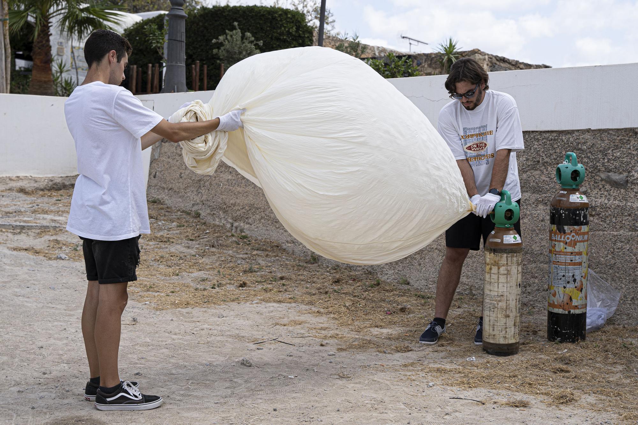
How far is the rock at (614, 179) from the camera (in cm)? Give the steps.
Endpoints: (597, 175), (627, 177)
Physical span: about 21.3 cm
Apparent span = sqrt((627 - 597)^2 + (177 - 175)^2) = 30 px
Focal length: about 580 px
Distance from the camera = focal length * physical span / apparent span = 580 * 21.3 / 30 = 411.8 cm
